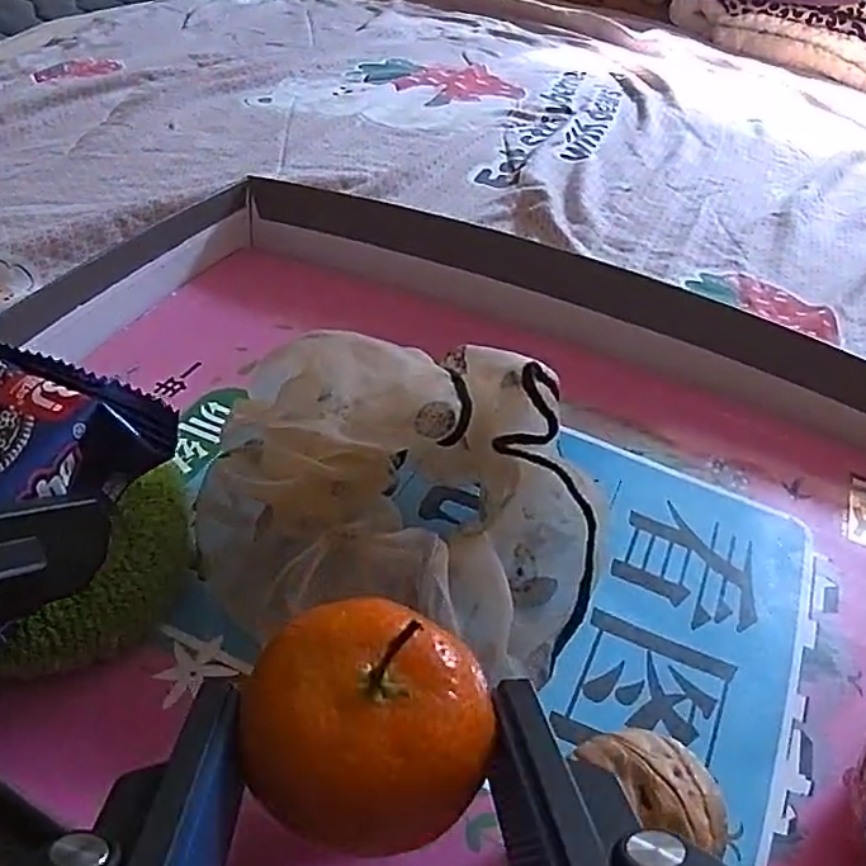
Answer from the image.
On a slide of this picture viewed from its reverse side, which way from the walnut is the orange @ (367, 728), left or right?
right
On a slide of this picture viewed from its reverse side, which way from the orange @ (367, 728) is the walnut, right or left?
left
